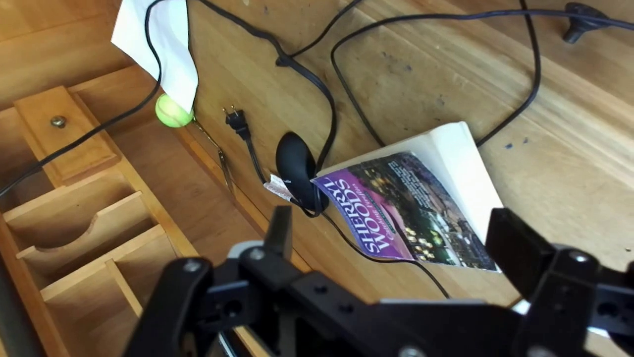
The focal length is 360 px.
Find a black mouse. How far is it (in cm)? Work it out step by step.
Location: (293, 156)
Endpoints: (281, 137), (317, 206)
Apparent span = √((317 - 281)² + (206 - 137)²) = 78 px
Actual span ≈ 9.2 cm
Distance = focal length × actual span / apparent span = 360 × 9.2 / 78 = 42.5 cm
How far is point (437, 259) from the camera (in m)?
0.287
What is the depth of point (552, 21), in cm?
19.7
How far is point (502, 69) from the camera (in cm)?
21.6
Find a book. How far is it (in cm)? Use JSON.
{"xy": [412, 195], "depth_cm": 26.2}
